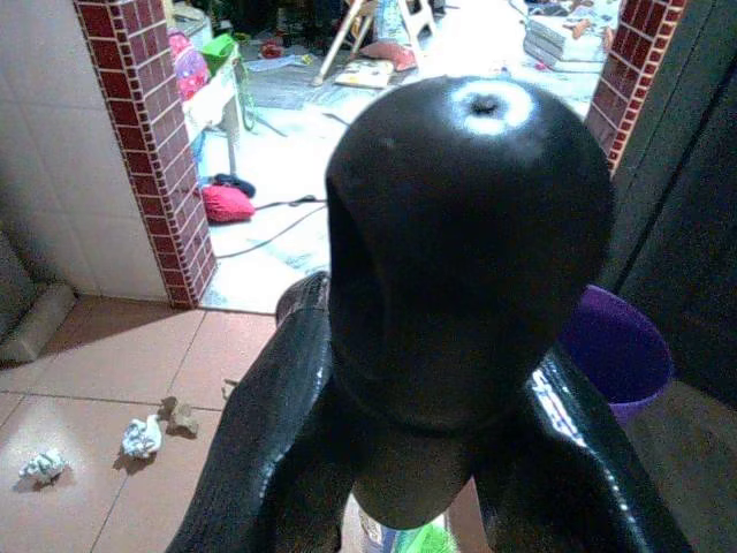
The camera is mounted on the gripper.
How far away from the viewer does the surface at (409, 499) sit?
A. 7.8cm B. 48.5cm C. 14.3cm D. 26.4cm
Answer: A
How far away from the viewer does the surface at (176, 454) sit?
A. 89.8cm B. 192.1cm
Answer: A
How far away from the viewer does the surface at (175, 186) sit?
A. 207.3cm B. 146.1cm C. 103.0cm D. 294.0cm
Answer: C
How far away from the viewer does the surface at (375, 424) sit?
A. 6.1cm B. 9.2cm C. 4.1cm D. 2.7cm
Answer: A
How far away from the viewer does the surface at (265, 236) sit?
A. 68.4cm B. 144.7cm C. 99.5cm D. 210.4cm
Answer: B
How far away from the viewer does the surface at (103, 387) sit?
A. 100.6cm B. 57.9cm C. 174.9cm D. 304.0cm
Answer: A
